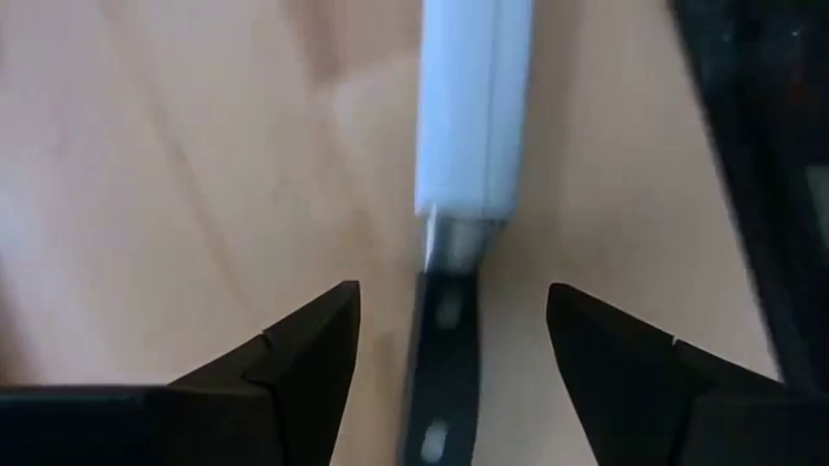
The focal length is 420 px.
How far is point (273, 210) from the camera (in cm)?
11.3
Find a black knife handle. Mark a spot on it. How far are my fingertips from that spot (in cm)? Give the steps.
Where the fingertips would meet: at (456, 310), depth: about 11.0 cm
Black knife handle: at (444, 354), depth: about 10.2 cm
Ahead = object depth - fingertip depth = 10.2 - 11.0 = -0.8 cm
Right of the fingertips: about -0.3 cm
Down from the fingertips: about 0.9 cm
Distance = sqrt(ahead^2 + right^2 + down^2) = sqrt((-0.8)^2 + (-0.3)^2 + 0.9^2) = 1.2 cm
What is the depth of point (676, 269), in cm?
11.4
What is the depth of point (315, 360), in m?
0.07
